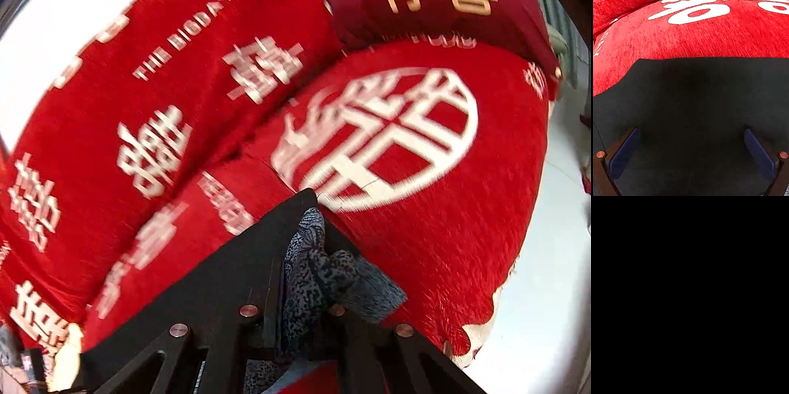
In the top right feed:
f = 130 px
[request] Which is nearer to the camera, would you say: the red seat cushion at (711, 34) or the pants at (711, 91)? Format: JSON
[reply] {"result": "pants"}
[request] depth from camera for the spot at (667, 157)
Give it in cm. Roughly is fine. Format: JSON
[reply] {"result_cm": 11}
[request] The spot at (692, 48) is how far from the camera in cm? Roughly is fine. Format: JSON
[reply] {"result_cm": 15}
